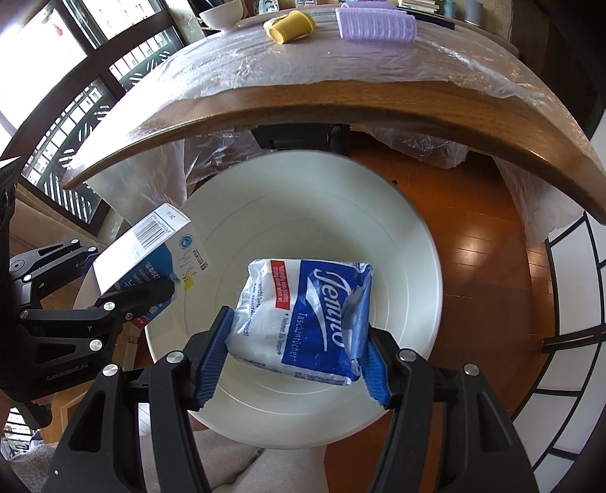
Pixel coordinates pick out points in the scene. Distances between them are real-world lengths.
Question: How far is the point at [411, 259] away from the point at [267, 81]?
Answer: 17.9 cm.

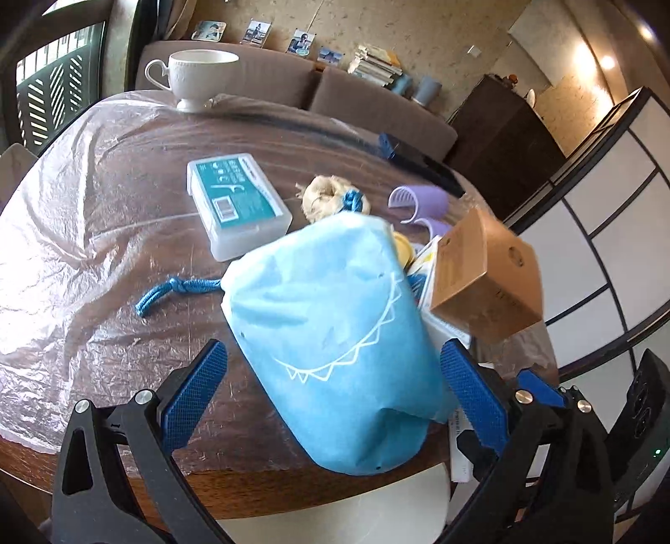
Question: How far is the point at [245, 283] away from the point at [431, 252]?
Answer: 12.2 cm.

